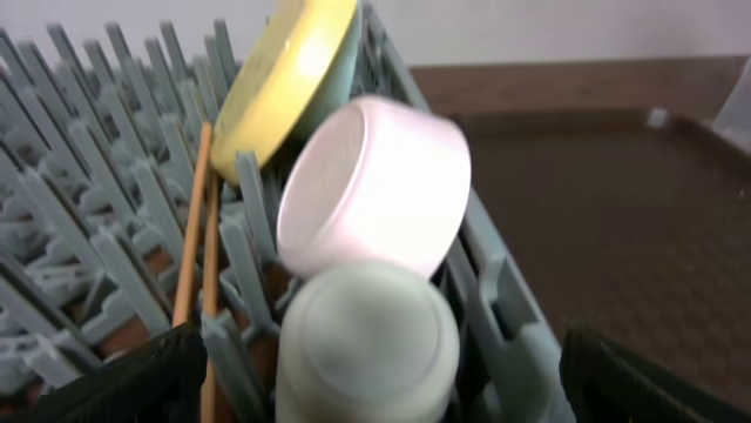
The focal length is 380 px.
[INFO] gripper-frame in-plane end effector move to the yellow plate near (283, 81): 5 cm left, then 4 cm up.
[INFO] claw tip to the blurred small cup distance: 2 cm.
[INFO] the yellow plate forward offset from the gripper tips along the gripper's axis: 15 cm.
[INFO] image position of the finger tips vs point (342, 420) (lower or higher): Higher.
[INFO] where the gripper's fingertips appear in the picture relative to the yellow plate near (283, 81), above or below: Below.
